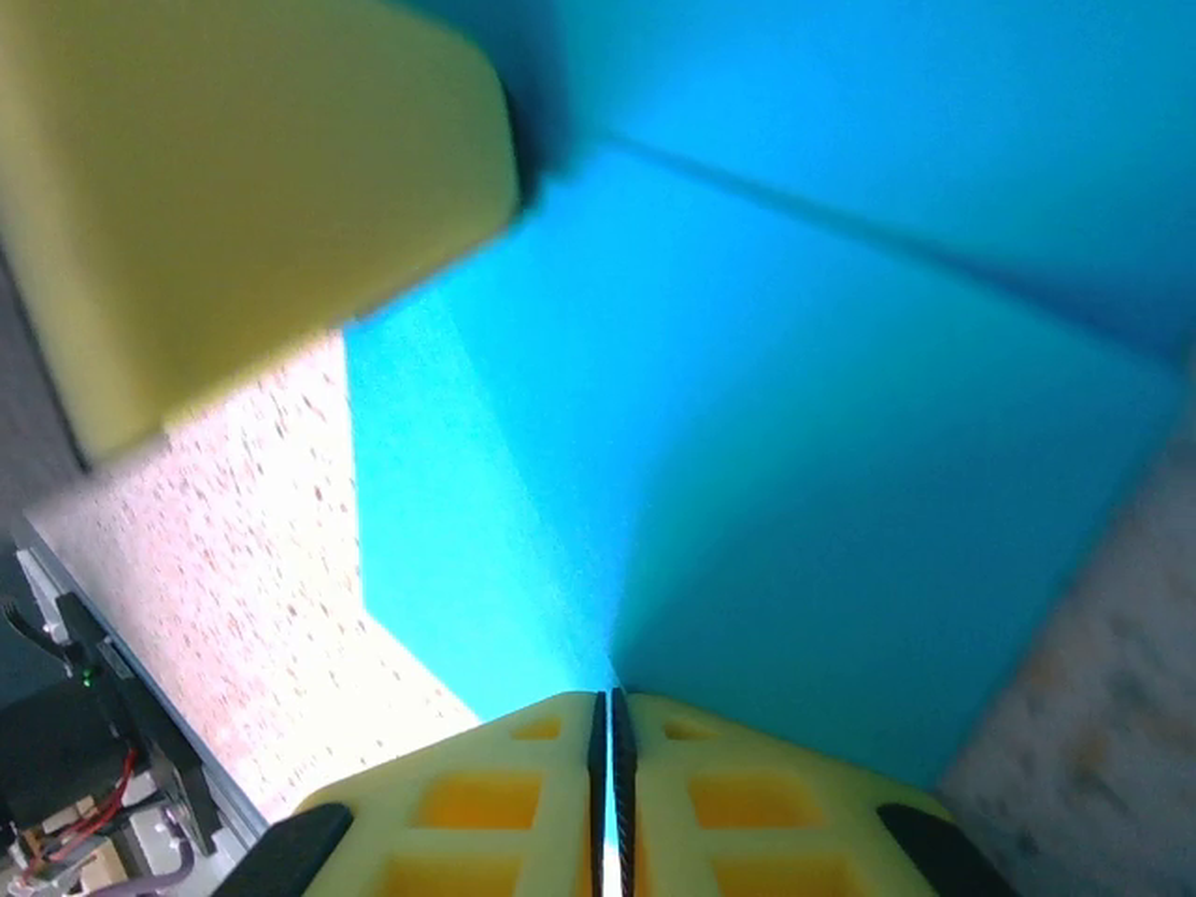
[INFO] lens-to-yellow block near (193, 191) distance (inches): 1.7
